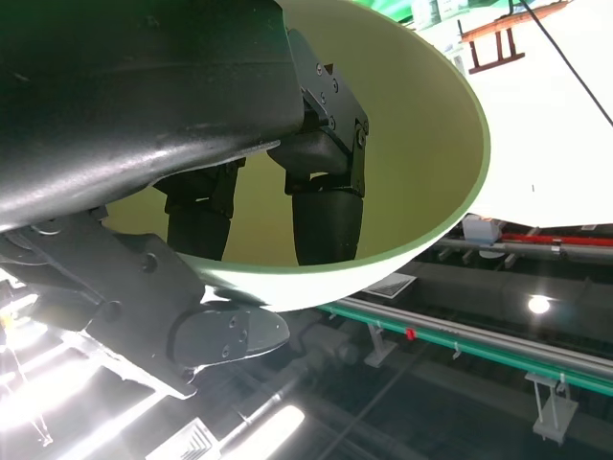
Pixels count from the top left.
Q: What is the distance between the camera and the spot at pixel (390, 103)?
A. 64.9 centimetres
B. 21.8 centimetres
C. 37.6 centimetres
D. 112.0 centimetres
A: B.
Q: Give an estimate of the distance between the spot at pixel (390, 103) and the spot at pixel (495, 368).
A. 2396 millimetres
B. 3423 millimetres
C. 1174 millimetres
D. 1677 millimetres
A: B.
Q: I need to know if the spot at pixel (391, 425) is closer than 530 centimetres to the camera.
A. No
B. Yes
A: B.
